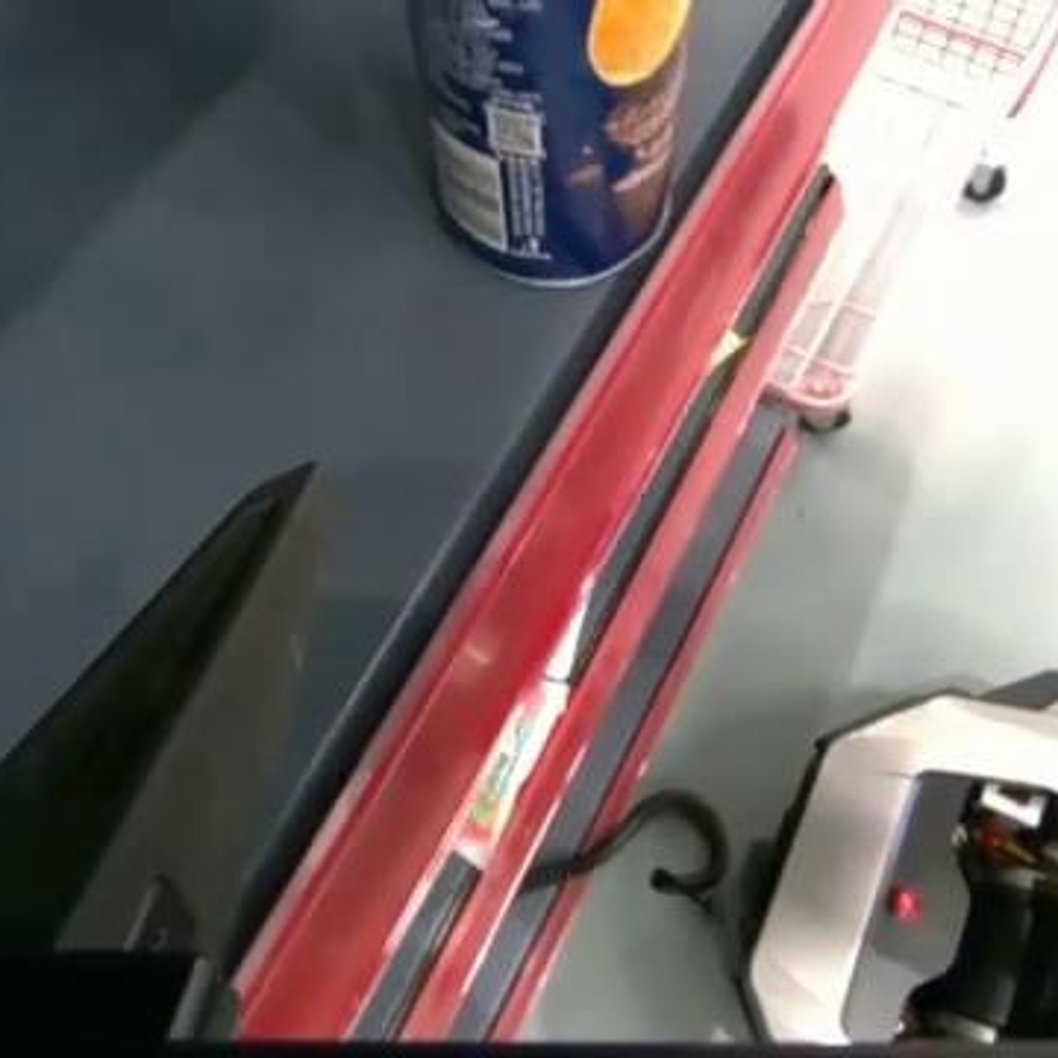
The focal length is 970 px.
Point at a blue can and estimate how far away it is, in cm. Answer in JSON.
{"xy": [553, 74], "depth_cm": 21.3}
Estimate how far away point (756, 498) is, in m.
1.18
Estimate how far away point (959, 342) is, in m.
1.39
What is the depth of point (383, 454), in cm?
25.4
